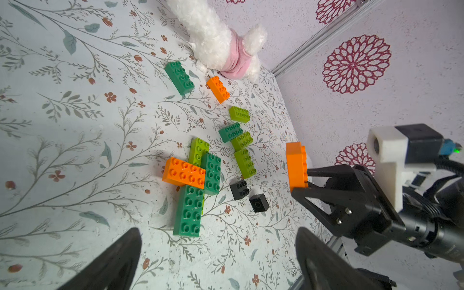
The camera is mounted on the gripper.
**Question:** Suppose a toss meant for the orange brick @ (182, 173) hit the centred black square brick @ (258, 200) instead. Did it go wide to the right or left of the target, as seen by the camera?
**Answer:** Right

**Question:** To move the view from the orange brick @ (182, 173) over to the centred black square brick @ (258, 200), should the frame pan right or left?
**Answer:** Right

